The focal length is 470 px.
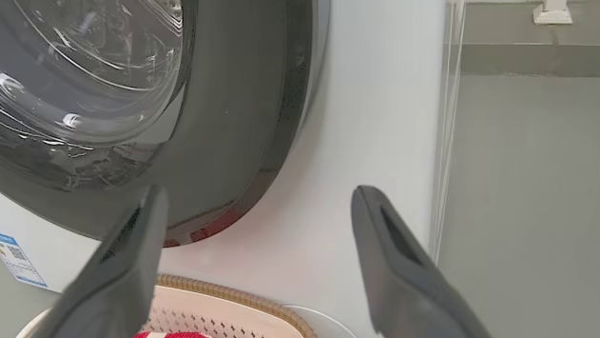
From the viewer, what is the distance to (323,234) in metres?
0.392

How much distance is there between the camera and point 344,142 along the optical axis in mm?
328

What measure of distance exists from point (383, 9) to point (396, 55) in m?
0.029

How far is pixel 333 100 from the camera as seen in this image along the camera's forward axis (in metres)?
0.310

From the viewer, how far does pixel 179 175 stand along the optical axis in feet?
1.106

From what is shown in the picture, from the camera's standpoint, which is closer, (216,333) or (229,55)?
(229,55)

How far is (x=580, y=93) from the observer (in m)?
0.928

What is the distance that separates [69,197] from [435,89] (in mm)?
324

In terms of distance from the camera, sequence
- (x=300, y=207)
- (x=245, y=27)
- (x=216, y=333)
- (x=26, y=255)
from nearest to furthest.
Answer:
(x=245, y=27)
(x=300, y=207)
(x=216, y=333)
(x=26, y=255)

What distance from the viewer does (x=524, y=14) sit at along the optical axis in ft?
3.497

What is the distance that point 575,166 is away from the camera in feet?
2.537

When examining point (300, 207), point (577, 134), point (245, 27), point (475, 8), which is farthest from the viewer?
point (475, 8)

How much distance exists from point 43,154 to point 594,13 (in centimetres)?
112.1

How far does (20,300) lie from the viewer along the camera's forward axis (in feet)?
2.228

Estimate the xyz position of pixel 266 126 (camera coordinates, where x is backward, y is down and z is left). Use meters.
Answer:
(-0.282, -0.026, 0.020)

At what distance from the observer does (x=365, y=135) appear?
1.047 ft

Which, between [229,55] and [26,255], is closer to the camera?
[229,55]

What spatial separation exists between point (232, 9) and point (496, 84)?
0.870 meters

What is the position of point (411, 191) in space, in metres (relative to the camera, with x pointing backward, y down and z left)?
(-0.338, 0.015, -0.075)

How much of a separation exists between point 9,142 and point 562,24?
1061mm

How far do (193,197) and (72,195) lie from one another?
14.0 cm

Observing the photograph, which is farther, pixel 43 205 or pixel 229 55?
pixel 43 205

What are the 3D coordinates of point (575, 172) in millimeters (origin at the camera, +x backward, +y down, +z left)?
(-763, 4, -415)
